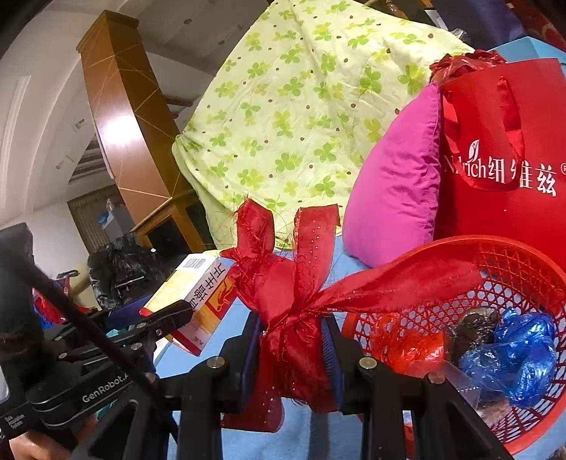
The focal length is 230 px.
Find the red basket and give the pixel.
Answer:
(520, 255)

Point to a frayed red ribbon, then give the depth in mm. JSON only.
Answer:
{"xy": [289, 293], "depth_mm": 118}

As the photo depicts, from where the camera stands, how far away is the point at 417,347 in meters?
0.185

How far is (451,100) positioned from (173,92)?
3.824 m

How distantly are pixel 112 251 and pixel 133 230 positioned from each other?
228mm

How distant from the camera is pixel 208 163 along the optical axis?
1.184 meters

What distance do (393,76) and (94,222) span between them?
5098mm

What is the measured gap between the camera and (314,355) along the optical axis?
101mm

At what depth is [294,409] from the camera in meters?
0.253

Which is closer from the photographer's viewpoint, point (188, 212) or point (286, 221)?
point (286, 221)

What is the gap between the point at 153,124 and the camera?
1141mm

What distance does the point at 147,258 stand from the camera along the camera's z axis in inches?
41.10

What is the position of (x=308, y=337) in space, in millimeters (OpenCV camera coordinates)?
(12, 53, 107)

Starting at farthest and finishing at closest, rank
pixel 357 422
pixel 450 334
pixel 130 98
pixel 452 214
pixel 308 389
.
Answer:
pixel 130 98, pixel 452 214, pixel 357 422, pixel 450 334, pixel 308 389

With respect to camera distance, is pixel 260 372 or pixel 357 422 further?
pixel 357 422

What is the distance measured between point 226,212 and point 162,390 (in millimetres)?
1222

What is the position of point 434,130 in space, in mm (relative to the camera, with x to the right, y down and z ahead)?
(250, -175, 307)

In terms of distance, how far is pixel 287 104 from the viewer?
1020 mm

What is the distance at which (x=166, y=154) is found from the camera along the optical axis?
1.178m
